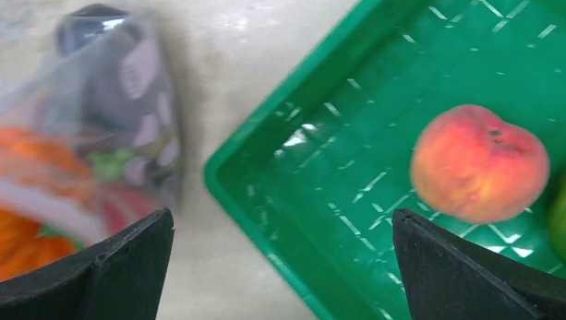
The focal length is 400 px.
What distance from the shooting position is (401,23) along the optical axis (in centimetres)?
30.8

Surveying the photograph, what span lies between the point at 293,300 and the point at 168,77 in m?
0.220

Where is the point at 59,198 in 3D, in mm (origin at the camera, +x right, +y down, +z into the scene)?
(-115, 20, 206)

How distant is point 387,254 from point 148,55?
0.787 feet

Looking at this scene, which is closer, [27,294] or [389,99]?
[27,294]

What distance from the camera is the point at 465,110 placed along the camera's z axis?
0.253m

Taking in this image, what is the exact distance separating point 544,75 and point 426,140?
10.8 centimetres

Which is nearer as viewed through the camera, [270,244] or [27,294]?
[27,294]

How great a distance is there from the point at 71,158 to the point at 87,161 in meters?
0.010

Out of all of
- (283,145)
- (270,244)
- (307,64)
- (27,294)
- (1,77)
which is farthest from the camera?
(1,77)

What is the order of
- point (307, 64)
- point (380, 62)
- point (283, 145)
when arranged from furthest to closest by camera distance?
point (283, 145)
point (380, 62)
point (307, 64)

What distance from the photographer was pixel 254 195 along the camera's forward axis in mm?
332

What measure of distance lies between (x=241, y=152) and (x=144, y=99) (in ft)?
0.260

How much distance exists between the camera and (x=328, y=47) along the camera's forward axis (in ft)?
0.876

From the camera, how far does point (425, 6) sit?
0.986 feet

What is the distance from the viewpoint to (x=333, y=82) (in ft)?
1.051

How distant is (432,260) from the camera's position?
11.2 cm

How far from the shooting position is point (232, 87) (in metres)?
0.360

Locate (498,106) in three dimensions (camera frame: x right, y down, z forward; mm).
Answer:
(159, -40, 292)

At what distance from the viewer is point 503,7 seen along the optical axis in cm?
28.4

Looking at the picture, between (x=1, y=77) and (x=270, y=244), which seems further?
(x=1, y=77)

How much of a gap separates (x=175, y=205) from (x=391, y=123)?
0.704ft

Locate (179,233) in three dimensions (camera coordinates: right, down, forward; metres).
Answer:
(-0.100, 0.072, 0.391)
